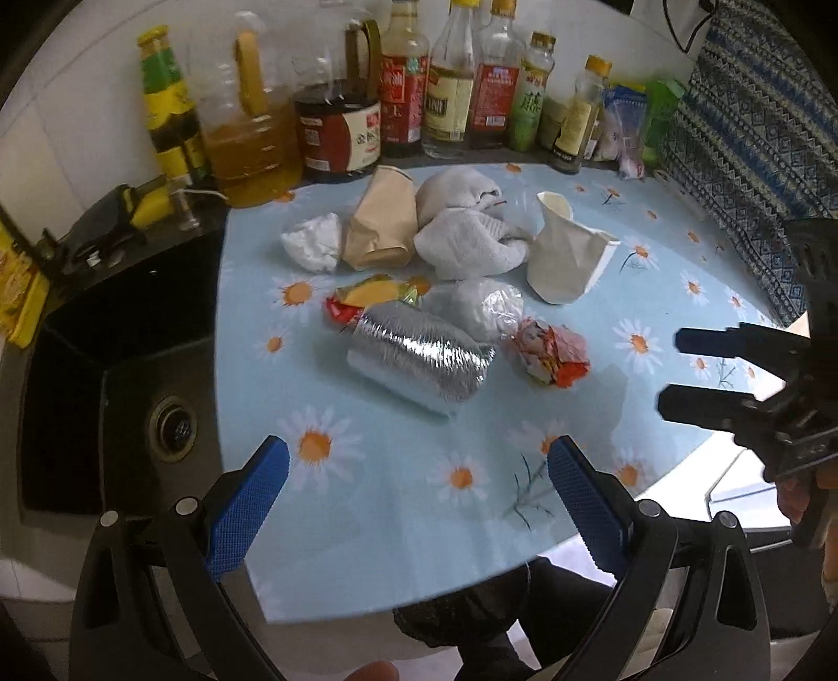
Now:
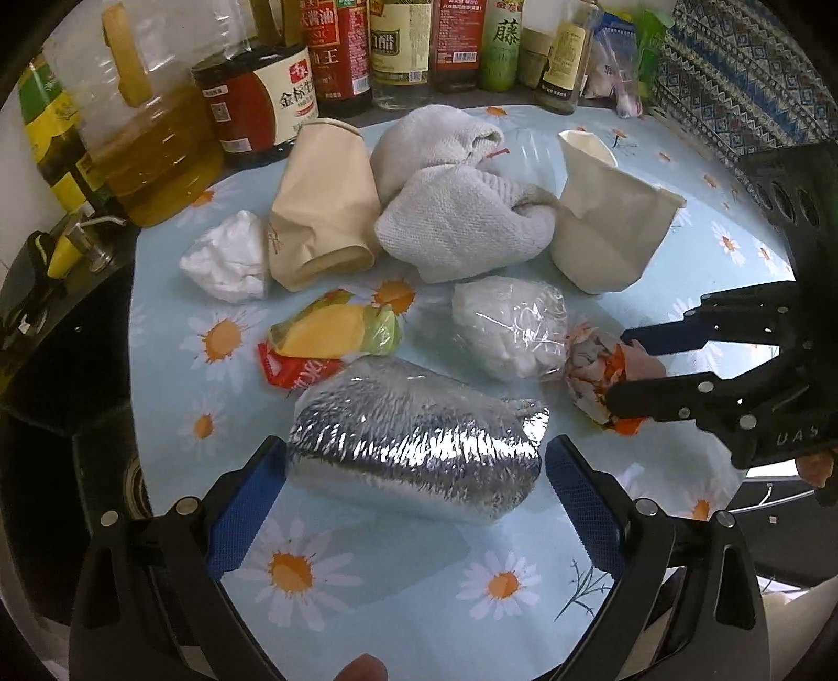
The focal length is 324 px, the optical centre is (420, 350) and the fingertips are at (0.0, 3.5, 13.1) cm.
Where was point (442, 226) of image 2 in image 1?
[452, 243]
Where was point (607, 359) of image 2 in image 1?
[543, 336]
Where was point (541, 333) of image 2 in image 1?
[502, 310]
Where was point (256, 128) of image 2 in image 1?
[336, 155]
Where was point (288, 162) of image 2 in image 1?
[366, 189]
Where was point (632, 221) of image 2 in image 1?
[576, 255]
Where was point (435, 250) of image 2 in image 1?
[446, 256]
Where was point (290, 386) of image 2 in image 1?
[346, 322]
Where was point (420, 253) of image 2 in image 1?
[437, 257]
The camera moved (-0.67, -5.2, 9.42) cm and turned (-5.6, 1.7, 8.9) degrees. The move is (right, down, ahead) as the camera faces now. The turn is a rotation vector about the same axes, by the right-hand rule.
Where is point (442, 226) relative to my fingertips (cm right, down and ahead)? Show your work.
Same point in image 1: (452, 243)
Lens distortion: small
With the camera's turn undone = (452, 243) rotated by (5.6, -1.7, -8.9) degrees = (423, 204)
Shift in y = 204 - 226 = -22 px
Pixels from centre = 204 - 350 = -146 px
Depth = (focal length * move down - pixels from centre * move ahead) / shift = (324 * (-5.2) - (-146) * 9.42) / (-22) = (-1684.8 - (-1375.32)) / (-22) = -309.48 / (-22) = 14.1 cm
Right of the camera: about 1.0 cm
Down from the camera: about -5.7 cm
Offset = (right, down, depth) - fingertips = (1.0, -5.7, 14.1) - (0.0, 3.5, 13.1) = (1.0, -9.2, 1.0) cm
Between the fingers? no
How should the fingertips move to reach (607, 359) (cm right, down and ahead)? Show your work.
Same point in image 1: (543, 336)
Lens distortion: too large to triangulate
Depth: about 13.2 cm
Right of the camera: about 8.6 cm
Down from the camera: about 0.4 cm
Offset = (right, down, depth) - fingertips = (8.6, 0.4, 13.2) - (0.0, 3.5, 13.1) = (8.6, -3.1, 0.1) cm
Between the fingers? no
